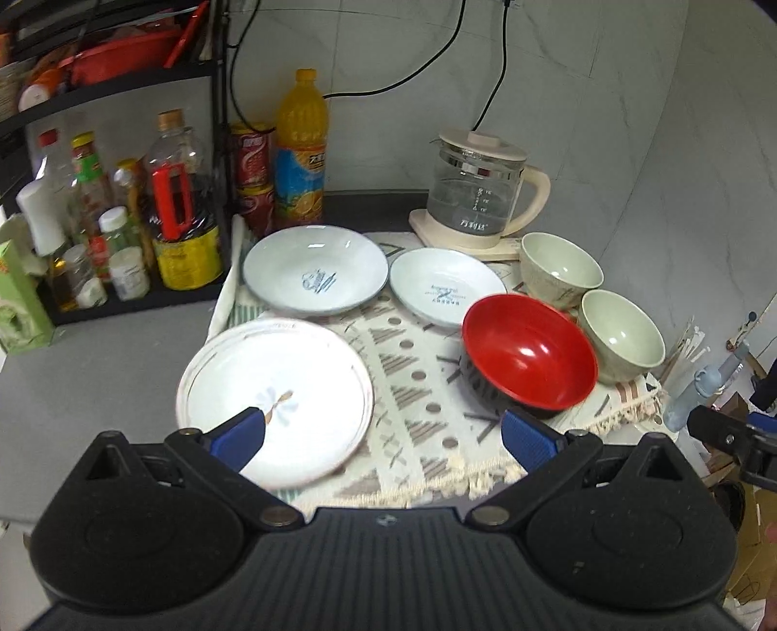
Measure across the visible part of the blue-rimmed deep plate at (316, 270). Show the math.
Actual size ~ 19.9 cm
Edges: (242, 276), (388, 266)
Apparent size = sqrt((388 - 242)**2 + (276 - 266)**2) = 146 px
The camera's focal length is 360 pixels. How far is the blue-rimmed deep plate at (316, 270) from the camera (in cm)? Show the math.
Distance = focal length * actual size / apparent size = 360 * 19.9 / 146 = 49.1 cm
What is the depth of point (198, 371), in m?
0.342
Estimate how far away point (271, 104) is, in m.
0.478
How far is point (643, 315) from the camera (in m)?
0.448
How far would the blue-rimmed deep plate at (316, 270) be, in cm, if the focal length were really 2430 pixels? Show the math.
Distance = focal length * actual size / apparent size = 2430 * 19.9 / 146 = 331.2 cm
